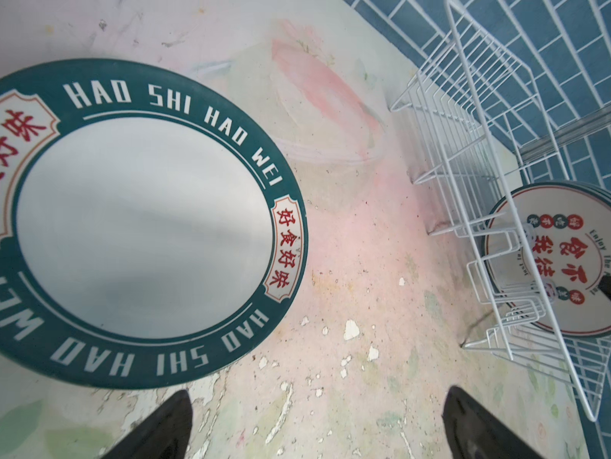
1. Measure the straight-line distance from the surface at (351, 180) to the surface at (138, 429). I need it in millimeters. Return JSON.
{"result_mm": 280}
2. What's the depth to the surface at (89, 233)? I need it in millimeters. Return JSON.
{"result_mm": 152}
3. which one is more distant the surface at (138, 429) or the surface at (351, 180)
Return JSON.
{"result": "surface at (351, 180)"}
4. Please estimate how far the surface at (382, 91) lies from the surface at (89, 233). I need it in millimeters. Return JSON.
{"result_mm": 402}
